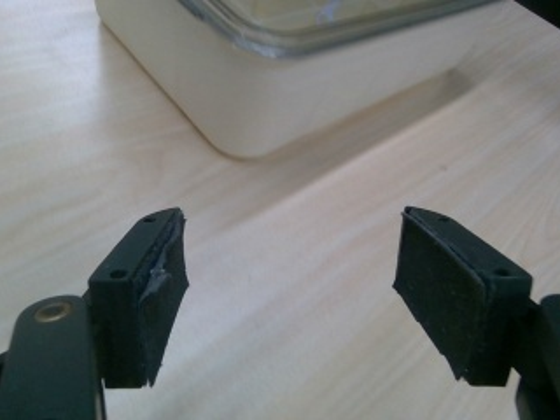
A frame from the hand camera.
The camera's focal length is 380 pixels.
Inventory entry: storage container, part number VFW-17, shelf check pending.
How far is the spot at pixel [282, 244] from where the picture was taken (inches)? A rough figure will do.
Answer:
approximately 8 inches
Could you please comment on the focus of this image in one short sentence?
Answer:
The image is somewhat soft and slightly blurry.
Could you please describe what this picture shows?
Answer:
A pair of dark gripper fingers is open above a light wood-grain surface, with a pale, rounded-corner container that has a clear rim beyond them.
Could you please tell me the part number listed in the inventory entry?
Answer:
VFW-17
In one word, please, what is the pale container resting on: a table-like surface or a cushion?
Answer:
Surface
